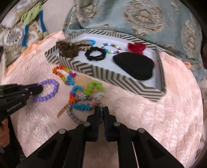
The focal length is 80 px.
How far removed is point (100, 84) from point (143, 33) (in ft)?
1.08

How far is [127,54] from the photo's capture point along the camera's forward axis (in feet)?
0.56

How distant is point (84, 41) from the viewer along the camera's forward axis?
22.4 centimetres

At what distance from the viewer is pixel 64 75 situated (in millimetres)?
176

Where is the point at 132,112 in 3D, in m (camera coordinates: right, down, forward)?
(0.056, 0.041, 0.124)

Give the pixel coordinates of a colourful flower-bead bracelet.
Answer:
(82, 98)

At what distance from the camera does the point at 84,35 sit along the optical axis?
0.31 metres

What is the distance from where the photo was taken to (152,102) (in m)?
0.13

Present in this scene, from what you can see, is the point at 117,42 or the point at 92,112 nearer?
the point at 92,112

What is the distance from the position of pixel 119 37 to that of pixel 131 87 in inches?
9.52

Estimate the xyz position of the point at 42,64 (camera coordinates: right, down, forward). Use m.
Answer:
(-0.192, -0.080, 0.206)

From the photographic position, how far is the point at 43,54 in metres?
0.23

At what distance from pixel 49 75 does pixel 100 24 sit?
1.162 ft

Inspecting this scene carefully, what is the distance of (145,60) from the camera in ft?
0.48

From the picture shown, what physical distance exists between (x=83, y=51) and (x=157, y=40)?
0.33 m

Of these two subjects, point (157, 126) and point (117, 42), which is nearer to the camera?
point (157, 126)

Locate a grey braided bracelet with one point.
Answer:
(73,116)

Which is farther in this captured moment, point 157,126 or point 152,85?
point 152,85

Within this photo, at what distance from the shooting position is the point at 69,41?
8.54 inches
